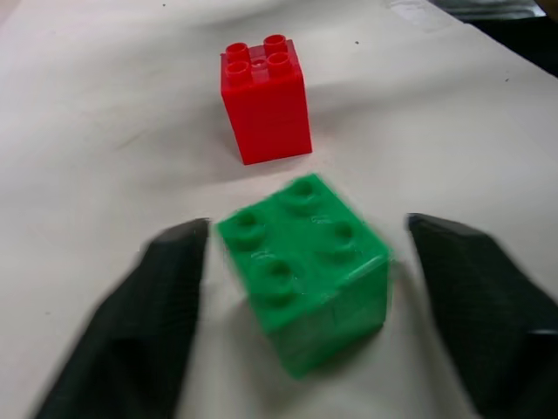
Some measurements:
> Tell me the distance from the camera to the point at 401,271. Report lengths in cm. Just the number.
9.8
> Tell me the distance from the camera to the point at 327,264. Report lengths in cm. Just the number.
7.4
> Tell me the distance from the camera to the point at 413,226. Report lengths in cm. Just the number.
9.5
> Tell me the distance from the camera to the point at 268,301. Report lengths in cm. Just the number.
7.0
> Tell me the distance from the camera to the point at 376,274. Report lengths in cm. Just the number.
7.4
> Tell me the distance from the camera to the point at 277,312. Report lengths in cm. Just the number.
6.9
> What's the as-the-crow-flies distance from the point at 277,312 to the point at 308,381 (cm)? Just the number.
2.7
